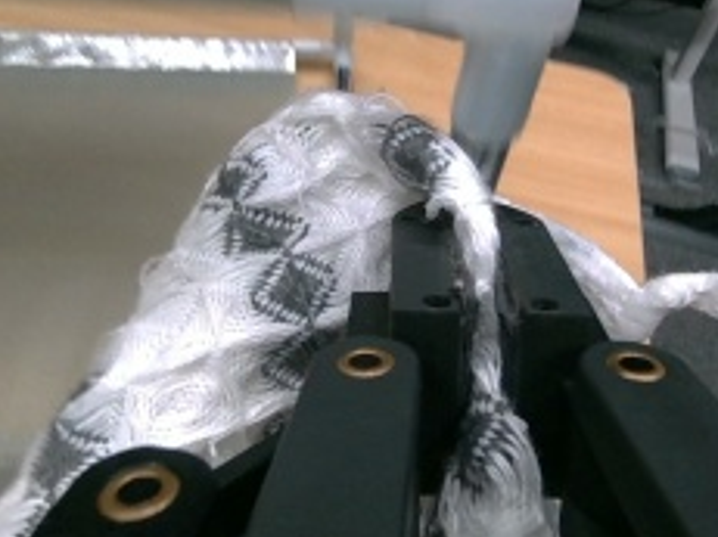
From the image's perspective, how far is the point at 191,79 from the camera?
0.37 meters

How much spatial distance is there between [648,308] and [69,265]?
0.788 feet

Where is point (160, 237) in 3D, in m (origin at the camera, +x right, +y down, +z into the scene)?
(-0.086, -0.014, 0.300)

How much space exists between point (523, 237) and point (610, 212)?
257 millimetres

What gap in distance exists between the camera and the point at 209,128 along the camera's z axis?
34.9cm

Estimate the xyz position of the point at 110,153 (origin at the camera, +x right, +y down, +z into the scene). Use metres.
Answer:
(-0.118, -0.056, 0.330)

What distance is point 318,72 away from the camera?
1.265 feet

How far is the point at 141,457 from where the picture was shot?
0.213 ft

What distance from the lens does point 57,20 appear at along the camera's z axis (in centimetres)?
39.4

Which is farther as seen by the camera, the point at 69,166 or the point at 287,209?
the point at 69,166

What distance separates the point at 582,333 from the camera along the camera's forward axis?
0.08 metres

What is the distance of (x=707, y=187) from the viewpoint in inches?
52.42

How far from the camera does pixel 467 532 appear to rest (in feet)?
0.25

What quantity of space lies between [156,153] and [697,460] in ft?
1.02

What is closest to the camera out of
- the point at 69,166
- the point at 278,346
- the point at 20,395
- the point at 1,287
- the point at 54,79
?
the point at 278,346

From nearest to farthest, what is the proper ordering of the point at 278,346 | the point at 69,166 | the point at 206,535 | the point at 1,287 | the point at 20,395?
the point at 206,535 < the point at 278,346 < the point at 20,395 < the point at 1,287 < the point at 69,166

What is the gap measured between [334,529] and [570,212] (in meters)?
0.30

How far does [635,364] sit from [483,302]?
2.4 cm

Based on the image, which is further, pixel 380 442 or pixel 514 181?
pixel 514 181

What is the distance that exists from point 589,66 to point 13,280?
1.54m

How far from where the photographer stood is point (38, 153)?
1.069ft

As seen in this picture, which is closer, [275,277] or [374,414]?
[374,414]

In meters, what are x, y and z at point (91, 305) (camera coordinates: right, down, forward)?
(-0.105, 0.014, 0.275)
